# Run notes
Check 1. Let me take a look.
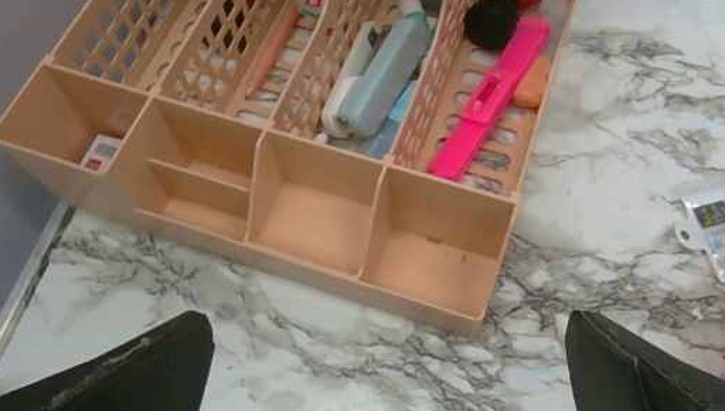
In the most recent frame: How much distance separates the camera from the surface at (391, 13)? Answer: 0.538 meters.
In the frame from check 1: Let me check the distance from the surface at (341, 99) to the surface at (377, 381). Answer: 0.207 meters.
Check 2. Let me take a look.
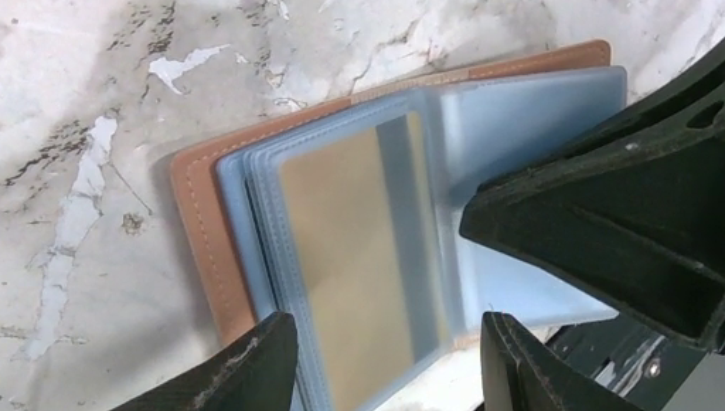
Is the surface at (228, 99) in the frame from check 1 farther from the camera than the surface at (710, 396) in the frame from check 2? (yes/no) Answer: Yes.
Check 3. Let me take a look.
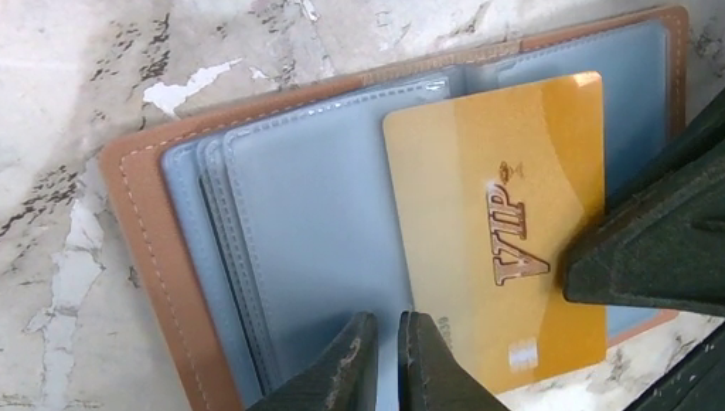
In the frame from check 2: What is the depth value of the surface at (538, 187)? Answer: 0.176 meters.
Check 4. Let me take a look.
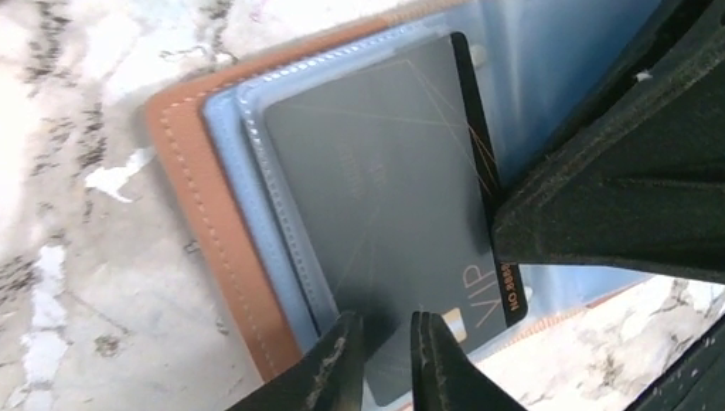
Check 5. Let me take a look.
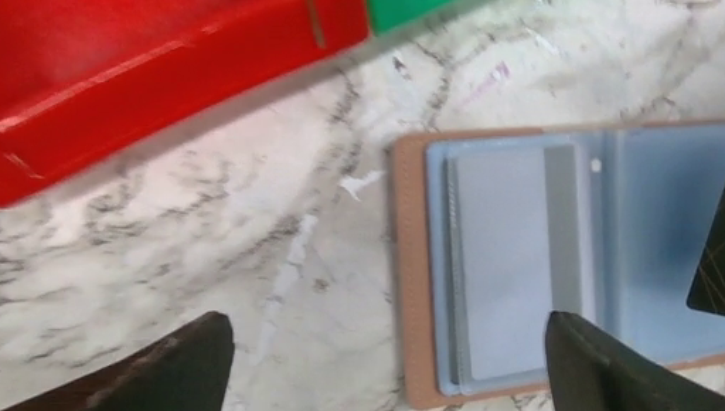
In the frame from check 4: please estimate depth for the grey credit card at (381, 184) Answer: 0.147 meters.
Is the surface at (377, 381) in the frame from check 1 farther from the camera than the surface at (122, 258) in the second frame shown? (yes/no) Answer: Yes.
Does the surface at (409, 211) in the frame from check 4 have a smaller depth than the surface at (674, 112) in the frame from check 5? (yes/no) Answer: Yes.
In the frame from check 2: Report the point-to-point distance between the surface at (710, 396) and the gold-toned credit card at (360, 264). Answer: 0.360 meters.
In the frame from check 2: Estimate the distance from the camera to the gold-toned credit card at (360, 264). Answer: 0.187 meters.
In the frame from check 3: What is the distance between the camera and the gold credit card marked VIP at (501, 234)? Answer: 0.154 meters.
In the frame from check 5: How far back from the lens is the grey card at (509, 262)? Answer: 0.227 meters.
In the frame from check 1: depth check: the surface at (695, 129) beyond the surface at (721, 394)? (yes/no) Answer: Yes.
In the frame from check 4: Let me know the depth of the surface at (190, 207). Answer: 0.137 meters.
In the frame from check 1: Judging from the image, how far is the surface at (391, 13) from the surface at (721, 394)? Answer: 0.493 meters.
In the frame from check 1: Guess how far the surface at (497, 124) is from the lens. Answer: 0.481 meters.
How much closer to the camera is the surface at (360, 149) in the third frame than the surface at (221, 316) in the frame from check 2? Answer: 0.030 meters.
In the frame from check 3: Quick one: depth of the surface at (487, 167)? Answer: 0.148 meters.
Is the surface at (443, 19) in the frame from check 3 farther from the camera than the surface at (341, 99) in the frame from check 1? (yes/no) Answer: No.
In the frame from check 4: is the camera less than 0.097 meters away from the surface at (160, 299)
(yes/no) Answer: No.
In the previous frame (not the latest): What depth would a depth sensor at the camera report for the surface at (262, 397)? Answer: 0.091 meters.
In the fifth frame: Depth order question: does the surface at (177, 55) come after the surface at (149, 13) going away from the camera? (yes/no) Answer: No.
